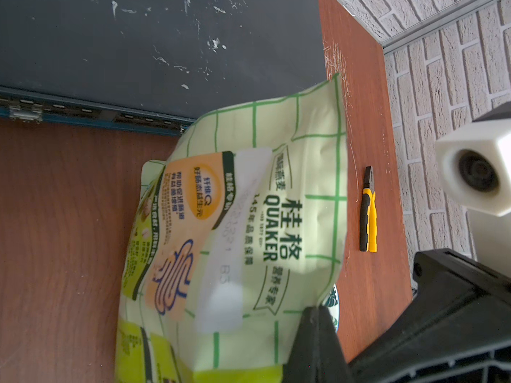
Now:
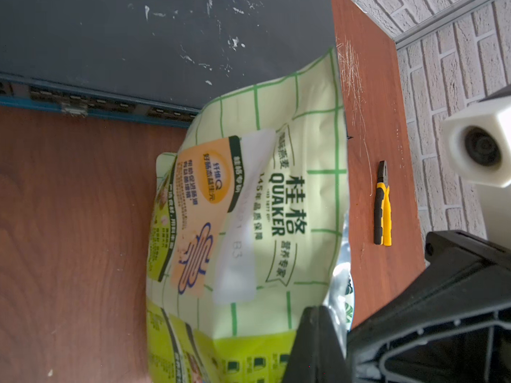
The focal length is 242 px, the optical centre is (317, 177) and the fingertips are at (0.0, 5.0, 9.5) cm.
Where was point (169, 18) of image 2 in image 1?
[140, 16]
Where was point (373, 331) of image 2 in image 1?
[361, 374]
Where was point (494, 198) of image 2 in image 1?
[488, 224]
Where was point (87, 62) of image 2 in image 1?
[42, 62]
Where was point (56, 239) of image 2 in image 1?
[2, 262]
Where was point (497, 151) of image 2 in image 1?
[494, 178]
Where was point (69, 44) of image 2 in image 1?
[20, 42]
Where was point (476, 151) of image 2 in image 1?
[471, 175]
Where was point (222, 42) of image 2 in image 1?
[201, 43]
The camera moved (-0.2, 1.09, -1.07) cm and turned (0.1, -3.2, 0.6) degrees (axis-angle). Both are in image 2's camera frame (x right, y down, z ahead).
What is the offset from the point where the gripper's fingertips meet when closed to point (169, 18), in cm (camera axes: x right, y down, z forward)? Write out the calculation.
Same point in image 1: (140, 16)
Lens distortion: small
Corrected for the turn = (140, 16) rotated by (-0.1, 3.2, -0.6) degrees = (159, 24)
Parallax in x = 159 − 169 = -10 px
Pixels from centre = 159 − 317 = -158 px
Depth = (focal length × move right − pixels from centre × move ahead) ÷ parallax = (242 × (-0.2) − (-158) × (-1.07)) ÷ (-10) = (-48.4 − 169.06) ÷ (-10) = -217.46 ÷ (-10) = 21.7 cm
Right of the camera ≈ -13.4 cm
Down from the camera ≈ -13.4 cm
From the fingertips = (right, down, depth) − fingertips = (-13.4, -13.4, 21.7) − (0.0, 5.0, 9.5) = (-13.4, -18.4, 12.2) cm
Between the fingers? no
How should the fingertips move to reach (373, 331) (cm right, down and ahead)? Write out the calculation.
Same point in image 1: (361, 374)
Lens distortion: small
Corrected for the turn = (361, 374) rotated by (-0.1, 3.2, -0.6) degrees = (377, 377)
Parallax in y = 377 − 331 = 46 px
Pixels from centre = 377 − 177 = 200 px
Depth = (focal length × move down − pixels from centre × move ahead) ÷ parallax = (242 × 1.09 − 200 × (-1.07)) ÷ 46 = (263.78 − (-214)) ÷ 46 = 477.78 ÷ 46 = 10.4 cm
Right of the camera ≈ 2.4 cm
Down from the camera ≈ 6.2 cm
From the fingertips = (right, down, depth) − fingertips = (2.4, 6.2, 10.4) − (0.0, 5.0, 9.5) = (2.4, 1.2, 0.9) cm
Between the fingers? maybe
